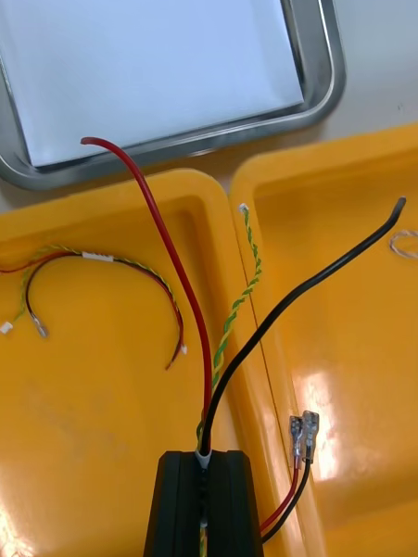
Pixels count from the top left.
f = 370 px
distance between the surface at [288, 170] and the surface at [71, 348] (centimeters) = 21
viewer distance to the surface at [288, 170] (centimeters) = 23
the surface at [71, 348] distance to camera (centimeters) = 29
measured depth of the surface at [291, 65] (centimeters) = 28
depth of the surface at [405, 538] (centimeters) = 31
